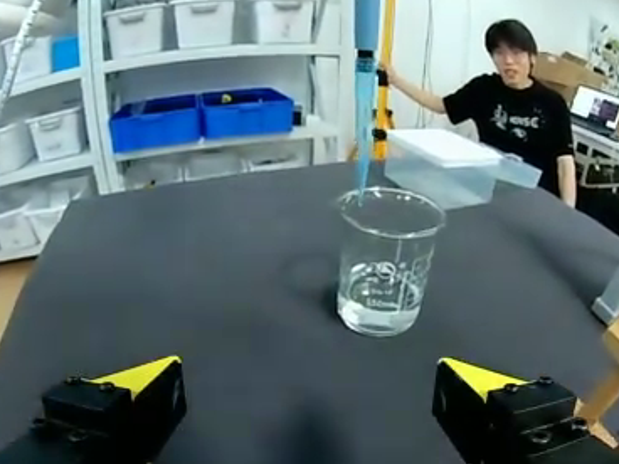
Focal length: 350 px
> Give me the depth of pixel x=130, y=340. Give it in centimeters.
21.4 cm
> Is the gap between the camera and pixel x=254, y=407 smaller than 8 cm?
no
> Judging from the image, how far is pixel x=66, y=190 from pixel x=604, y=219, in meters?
2.403 m
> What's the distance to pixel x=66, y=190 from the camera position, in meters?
1.534 m
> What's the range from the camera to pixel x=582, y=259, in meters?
0.299 m
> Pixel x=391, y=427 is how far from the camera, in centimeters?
16.4 cm
